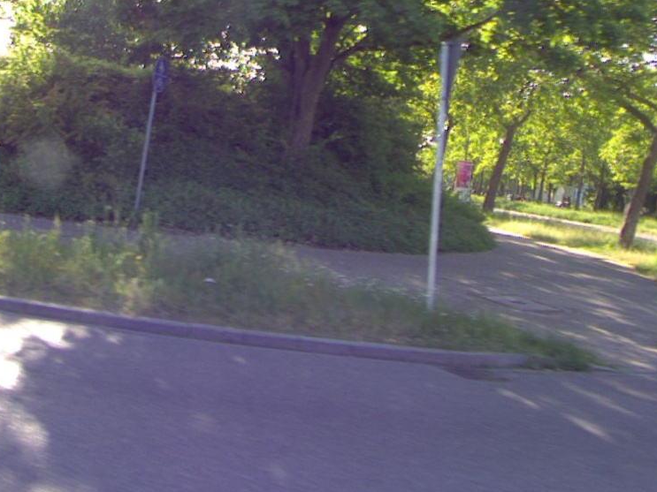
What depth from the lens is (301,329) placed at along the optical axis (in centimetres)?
864

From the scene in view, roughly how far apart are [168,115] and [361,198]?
15.6 feet

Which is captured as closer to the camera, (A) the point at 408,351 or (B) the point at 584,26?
(A) the point at 408,351

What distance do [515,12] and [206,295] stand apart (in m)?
8.84

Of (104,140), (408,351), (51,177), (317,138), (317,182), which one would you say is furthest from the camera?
(317,138)

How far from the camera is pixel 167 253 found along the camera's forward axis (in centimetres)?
1036

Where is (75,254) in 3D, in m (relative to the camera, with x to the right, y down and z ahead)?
(-2.87, 0.12, 9.69)

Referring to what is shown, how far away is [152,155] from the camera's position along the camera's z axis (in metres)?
17.0

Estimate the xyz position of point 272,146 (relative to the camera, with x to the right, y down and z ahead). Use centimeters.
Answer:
(-130, -221, 2024)

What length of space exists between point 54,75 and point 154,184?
3.43m

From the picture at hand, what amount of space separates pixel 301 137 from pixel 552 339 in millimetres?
10112

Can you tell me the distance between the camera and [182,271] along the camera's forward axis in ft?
31.6

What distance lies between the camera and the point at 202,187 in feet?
54.0

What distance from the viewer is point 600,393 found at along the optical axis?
842cm

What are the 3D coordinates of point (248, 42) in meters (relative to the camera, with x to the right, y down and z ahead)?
(-1.43, -3.49, 15.48)

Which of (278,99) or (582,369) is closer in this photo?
(582,369)

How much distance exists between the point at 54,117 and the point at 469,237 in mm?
9564

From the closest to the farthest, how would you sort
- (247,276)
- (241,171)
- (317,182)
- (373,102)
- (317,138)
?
(247,276) → (241,171) → (317,182) → (317,138) → (373,102)

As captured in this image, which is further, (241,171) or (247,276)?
(241,171)

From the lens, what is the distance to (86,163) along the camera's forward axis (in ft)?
53.5

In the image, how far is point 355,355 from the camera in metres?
8.27

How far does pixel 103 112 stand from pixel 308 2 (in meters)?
4.75

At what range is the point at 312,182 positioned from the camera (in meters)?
18.9
